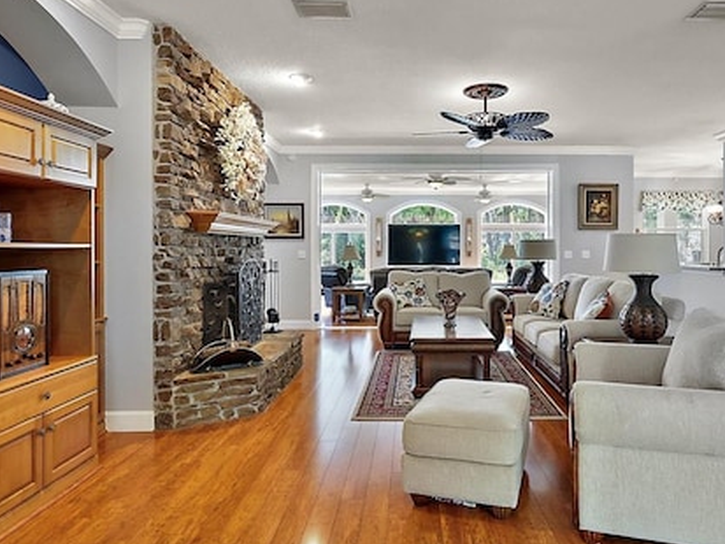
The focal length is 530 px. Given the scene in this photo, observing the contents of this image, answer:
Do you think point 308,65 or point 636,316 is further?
point 308,65

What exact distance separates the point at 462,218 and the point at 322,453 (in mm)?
10247

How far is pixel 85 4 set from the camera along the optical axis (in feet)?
10.8

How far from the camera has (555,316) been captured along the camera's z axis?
5.48 meters

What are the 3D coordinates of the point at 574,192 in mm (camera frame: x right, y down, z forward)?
(3169, -1188, 7453)

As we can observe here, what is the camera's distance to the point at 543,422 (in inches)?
152

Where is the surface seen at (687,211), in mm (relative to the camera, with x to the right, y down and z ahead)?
(6741, -1249, 10173)

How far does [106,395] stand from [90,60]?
224cm

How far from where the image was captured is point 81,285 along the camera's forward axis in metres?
3.20

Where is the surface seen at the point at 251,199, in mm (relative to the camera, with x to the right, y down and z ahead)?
(-1079, -741, 5369)

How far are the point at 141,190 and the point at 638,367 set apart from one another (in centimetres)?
338

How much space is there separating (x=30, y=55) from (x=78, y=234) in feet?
4.15

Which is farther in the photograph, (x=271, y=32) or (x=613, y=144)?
(x=613, y=144)

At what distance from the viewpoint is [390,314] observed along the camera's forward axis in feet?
21.2

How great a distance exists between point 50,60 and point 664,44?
4.12 meters

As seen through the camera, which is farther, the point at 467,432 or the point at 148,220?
the point at 148,220

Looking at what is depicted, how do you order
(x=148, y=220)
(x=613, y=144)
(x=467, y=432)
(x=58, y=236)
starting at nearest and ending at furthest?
(x=467, y=432)
(x=58, y=236)
(x=148, y=220)
(x=613, y=144)

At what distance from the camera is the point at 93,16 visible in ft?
11.2

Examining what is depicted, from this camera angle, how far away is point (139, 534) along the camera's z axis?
8.53 ft

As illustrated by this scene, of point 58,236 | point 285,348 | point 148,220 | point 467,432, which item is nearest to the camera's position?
point 467,432

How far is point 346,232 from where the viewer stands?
1342 cm

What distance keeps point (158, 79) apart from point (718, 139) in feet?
21.1

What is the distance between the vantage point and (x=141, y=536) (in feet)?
8.48
